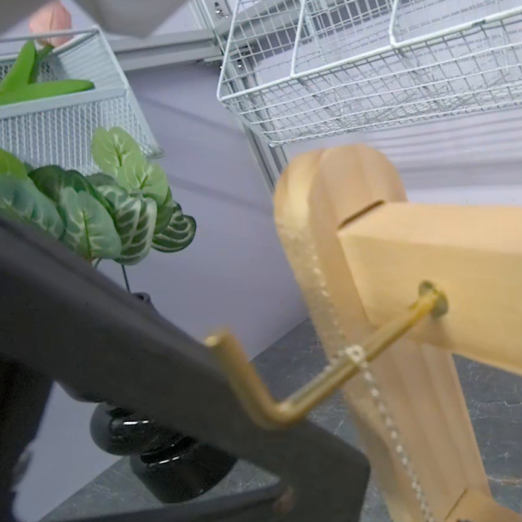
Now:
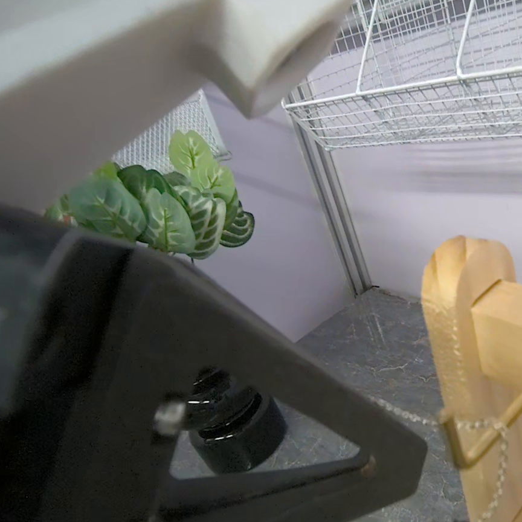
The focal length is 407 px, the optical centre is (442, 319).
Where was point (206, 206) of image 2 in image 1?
[135, 207]
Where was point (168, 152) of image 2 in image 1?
[92, 151]
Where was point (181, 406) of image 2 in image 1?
moved
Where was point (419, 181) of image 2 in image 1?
hidden
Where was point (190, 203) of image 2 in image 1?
[116, 205]
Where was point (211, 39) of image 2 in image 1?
out of view
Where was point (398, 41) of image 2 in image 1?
[344, 34]
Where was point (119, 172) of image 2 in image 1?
[32, 172]
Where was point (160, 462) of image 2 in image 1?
on the gripper
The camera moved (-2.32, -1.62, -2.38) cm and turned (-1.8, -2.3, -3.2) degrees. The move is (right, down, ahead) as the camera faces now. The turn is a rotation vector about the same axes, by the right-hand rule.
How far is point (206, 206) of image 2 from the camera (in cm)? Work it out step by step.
Same point in image 1: (135, 207)
Lens distortion: small, but non-square pixels can throw off triangulation
Estimated depth: about 37.3 cm
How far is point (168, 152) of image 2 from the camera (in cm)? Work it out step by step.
Same point in image 1: (92, 151)
Lens distortion: small, but non-square pixels can throw off triangulation
Estimated depth: about 38.4 cm
